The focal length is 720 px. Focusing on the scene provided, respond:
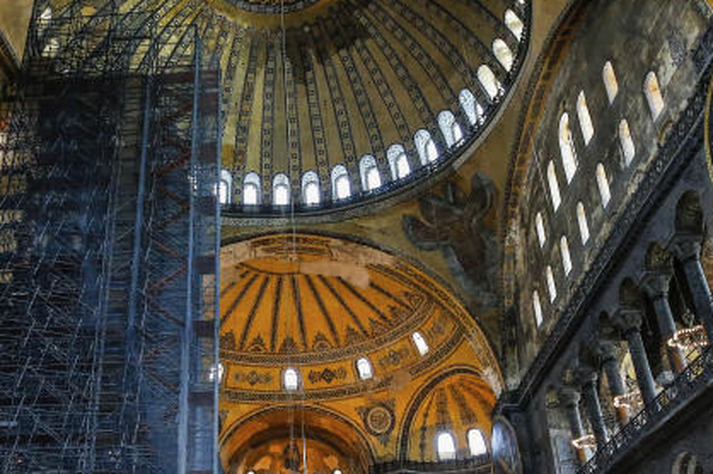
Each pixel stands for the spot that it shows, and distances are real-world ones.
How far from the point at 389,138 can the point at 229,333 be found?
31.8 feet

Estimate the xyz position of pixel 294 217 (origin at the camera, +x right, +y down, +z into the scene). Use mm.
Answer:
(-2190, -566, 24597)

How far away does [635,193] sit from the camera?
49.7 ft

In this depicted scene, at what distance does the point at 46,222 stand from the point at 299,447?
59.6ft

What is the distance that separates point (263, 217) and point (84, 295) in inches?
381

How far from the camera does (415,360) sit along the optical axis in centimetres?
2783

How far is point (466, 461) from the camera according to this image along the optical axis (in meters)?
27.3

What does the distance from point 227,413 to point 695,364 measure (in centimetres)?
1893

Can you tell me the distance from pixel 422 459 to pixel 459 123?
12407mm

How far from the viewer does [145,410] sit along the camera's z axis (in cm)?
1446

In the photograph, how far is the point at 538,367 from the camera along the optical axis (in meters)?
20.4

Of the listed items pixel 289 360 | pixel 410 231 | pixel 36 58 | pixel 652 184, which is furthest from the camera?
pixel 289 360

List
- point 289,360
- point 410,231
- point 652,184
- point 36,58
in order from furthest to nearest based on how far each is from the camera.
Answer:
1. point 289,360
2. point 410,231
3. point 36,58
4. point 652,184

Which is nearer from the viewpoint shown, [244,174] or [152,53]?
[152,53]

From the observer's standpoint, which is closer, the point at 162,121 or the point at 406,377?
the point at 162,121

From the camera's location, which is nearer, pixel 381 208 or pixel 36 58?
pixel 36 58

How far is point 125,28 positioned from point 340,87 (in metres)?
7.26

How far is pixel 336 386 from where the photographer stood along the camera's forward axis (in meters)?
28.7

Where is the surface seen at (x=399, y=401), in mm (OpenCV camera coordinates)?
(1594, 6428, 28009)

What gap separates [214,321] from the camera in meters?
16.2

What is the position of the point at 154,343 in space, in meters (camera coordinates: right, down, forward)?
(-4.51, 2.36, 15.48)

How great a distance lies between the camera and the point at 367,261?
2508cm

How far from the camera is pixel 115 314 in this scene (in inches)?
615
